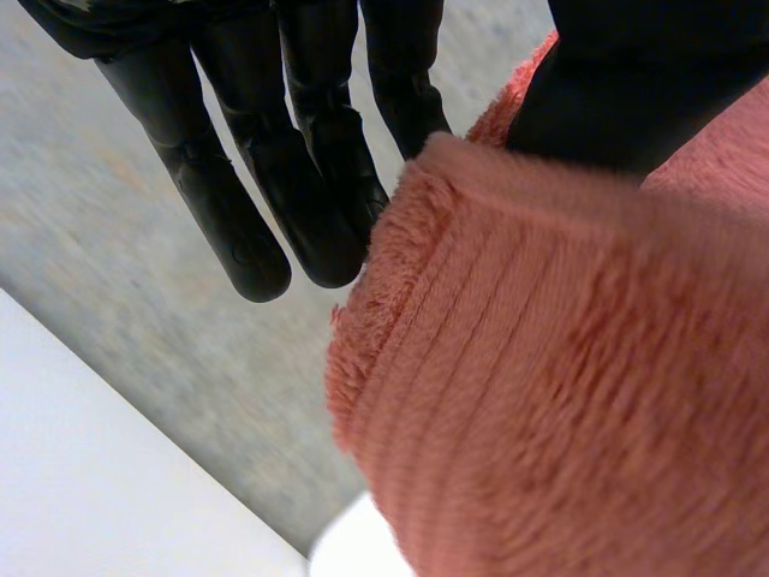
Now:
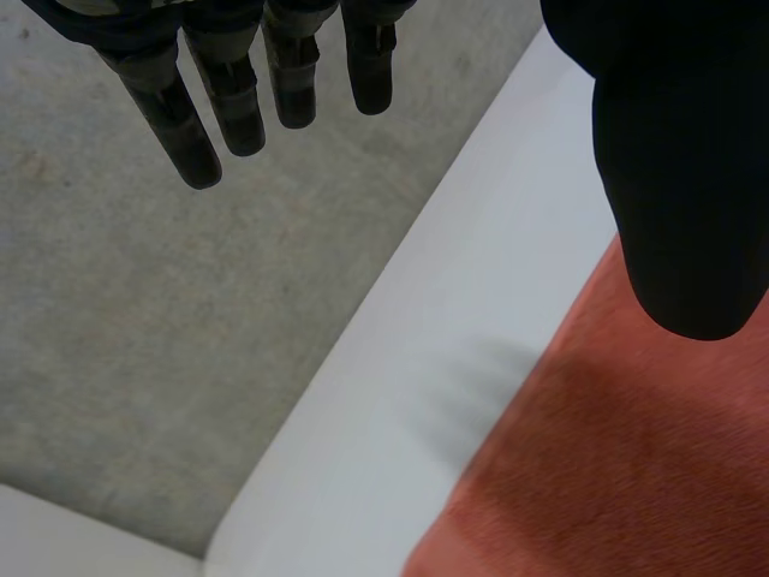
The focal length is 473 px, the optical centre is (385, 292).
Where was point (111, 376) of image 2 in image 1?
[278, 392]
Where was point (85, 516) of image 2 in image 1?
[231, 495]
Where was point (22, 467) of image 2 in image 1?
[200, 444]
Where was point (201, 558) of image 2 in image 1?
[304, 554]
